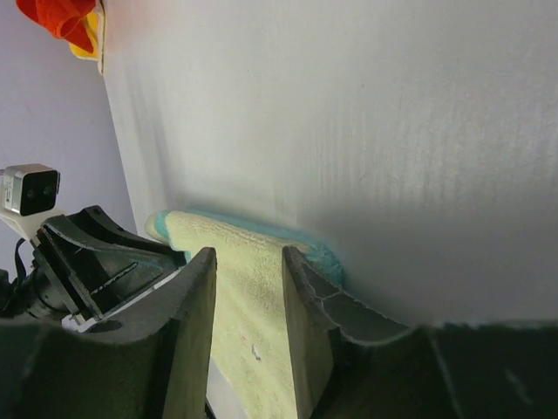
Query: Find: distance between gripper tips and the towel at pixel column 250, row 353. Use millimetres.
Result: 84 millimetres.
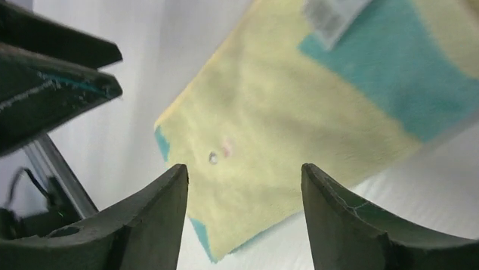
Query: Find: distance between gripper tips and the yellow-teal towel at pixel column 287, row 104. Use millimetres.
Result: 66 millimetres.
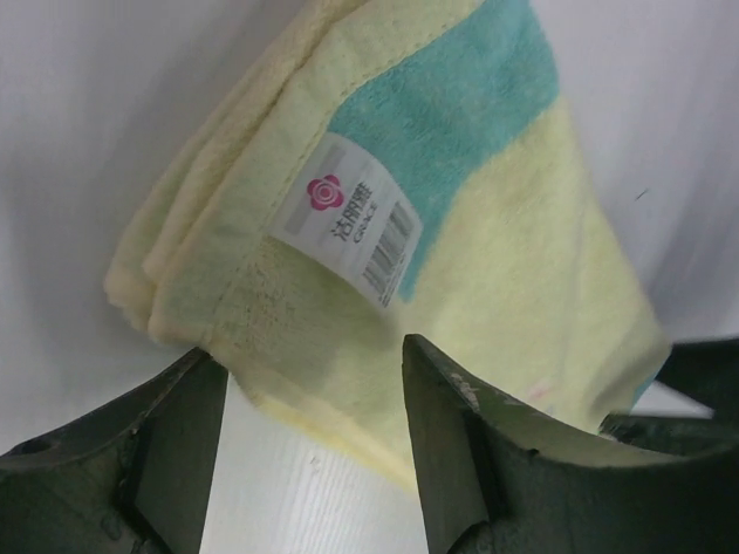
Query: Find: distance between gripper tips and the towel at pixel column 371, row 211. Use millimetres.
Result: 43 millimetres.
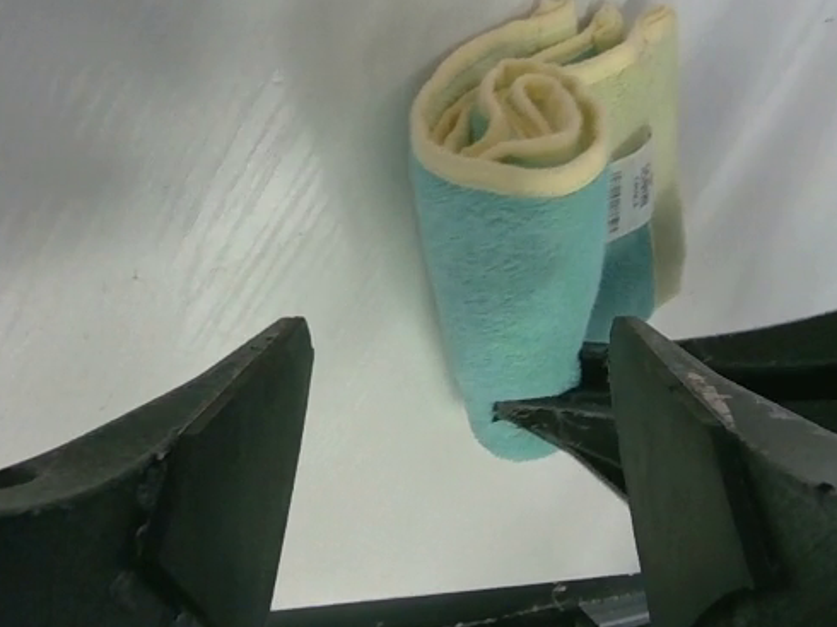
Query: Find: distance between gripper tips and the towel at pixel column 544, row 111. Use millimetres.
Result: 69 millimetres.
